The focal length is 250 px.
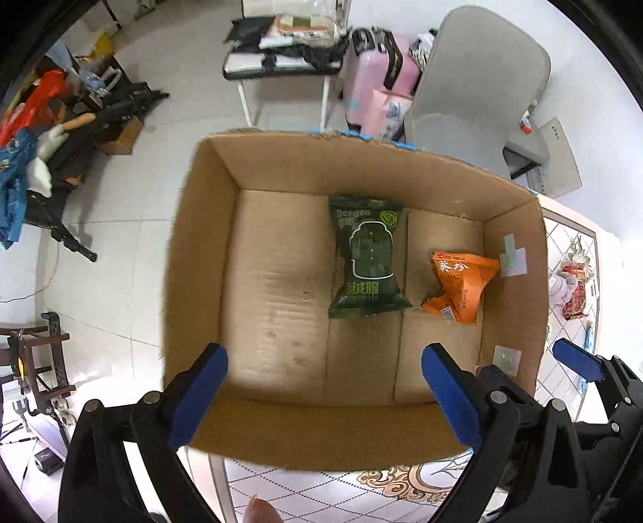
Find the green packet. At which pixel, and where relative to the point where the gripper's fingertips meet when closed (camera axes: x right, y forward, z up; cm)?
(367, 264), offset (4.1, 9.5, 4.4)

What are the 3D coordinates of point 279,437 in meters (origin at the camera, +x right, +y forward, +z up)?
(-0.038, 0.180, -0.144)

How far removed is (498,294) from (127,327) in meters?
1.399

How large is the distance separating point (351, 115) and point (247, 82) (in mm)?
717

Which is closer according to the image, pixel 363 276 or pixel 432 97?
pixel 363 276

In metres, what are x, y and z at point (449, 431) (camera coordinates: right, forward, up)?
(0.122, 0.179, -0.152)

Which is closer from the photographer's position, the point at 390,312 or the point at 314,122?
the point at 390,312

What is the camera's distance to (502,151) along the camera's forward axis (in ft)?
2.106

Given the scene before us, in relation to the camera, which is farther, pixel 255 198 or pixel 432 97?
pixel 432 97

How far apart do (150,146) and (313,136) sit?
1.427 m

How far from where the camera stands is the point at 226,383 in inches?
9.65

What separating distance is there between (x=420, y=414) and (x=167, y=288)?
0.272 meters

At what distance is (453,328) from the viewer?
0.268 metres

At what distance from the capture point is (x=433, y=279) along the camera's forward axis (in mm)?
272

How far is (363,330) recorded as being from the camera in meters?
0.262

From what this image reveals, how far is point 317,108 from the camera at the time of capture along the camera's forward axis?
3.505 ft

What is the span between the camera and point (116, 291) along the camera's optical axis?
93.5 cm

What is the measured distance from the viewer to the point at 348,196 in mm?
264

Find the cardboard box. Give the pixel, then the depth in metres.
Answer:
(197, 258), 0.198 metres
